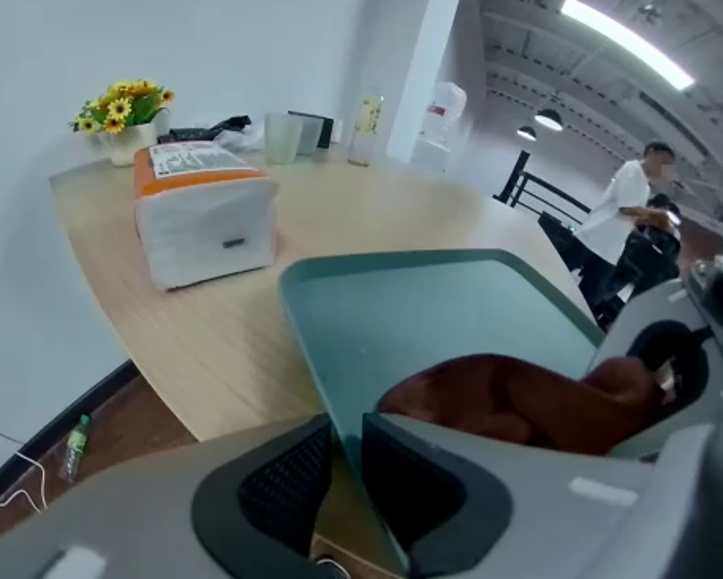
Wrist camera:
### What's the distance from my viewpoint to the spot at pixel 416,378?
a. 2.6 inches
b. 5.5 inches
b

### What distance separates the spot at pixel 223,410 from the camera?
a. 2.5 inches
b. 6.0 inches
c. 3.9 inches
c

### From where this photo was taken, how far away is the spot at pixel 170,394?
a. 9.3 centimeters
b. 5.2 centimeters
a

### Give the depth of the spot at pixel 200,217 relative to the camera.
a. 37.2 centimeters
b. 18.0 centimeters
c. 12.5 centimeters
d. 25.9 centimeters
c

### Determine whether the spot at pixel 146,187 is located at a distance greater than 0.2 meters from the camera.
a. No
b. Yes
a

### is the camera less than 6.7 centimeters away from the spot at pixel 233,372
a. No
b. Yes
a

